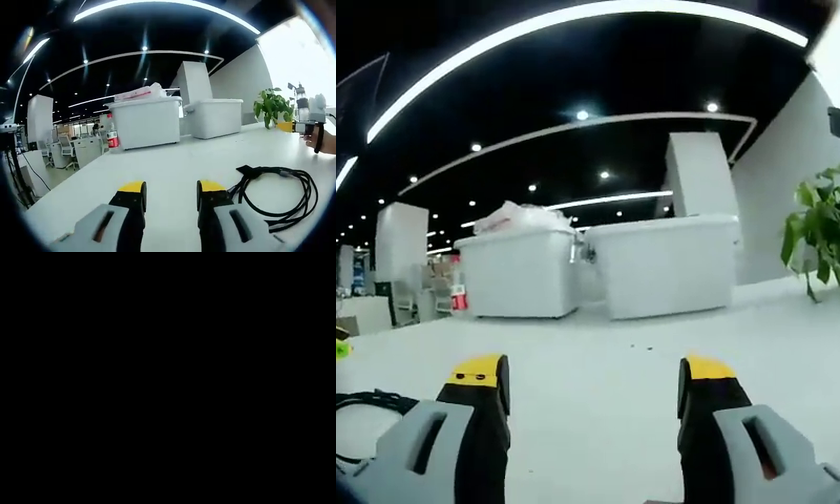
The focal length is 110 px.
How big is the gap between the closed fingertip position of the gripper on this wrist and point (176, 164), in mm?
207

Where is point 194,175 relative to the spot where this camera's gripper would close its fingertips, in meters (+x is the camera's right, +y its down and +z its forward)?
(0.053, 0.058, 0.114)

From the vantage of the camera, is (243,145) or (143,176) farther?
(243,145)

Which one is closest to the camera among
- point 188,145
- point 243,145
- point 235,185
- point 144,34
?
point 235,185

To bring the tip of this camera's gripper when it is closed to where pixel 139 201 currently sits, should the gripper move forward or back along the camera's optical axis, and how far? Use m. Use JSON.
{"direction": "back", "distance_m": 0.057}

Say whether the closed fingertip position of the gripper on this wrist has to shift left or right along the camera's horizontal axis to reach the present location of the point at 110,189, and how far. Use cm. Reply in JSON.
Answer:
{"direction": "left", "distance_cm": 13.2}

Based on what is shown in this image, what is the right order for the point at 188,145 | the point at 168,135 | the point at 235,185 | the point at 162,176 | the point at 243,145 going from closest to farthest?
the point at 235,185, the point at 162,176, the point at 243,145, the point at 188,145, the point at 168,135

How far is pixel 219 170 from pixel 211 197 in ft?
0.625

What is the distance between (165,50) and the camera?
7.527 ft

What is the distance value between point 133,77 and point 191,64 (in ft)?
7.009

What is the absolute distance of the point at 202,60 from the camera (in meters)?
3.007

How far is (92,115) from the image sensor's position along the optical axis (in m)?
4.521

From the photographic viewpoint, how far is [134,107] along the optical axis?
569 mm

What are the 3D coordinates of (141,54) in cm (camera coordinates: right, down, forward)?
(-84.5, -200.3, 247.7)

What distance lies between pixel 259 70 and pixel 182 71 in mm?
2123

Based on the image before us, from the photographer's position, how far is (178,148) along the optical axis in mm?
526

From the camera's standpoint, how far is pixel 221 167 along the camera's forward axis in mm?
252

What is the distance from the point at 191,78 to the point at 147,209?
120.23 inches

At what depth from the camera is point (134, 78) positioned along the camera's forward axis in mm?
3648

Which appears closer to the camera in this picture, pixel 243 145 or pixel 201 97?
pixel 243 145

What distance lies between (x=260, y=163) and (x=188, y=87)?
2.774 m

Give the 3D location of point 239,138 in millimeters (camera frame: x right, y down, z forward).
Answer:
(376, 54, 544)

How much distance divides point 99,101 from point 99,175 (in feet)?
18.204

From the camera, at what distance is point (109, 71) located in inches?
112.54

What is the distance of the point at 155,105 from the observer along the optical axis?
0.592 meters

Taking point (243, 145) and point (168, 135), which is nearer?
point (243, 145)

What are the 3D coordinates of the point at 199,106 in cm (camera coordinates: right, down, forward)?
(15.9, -12.6, 62.3)
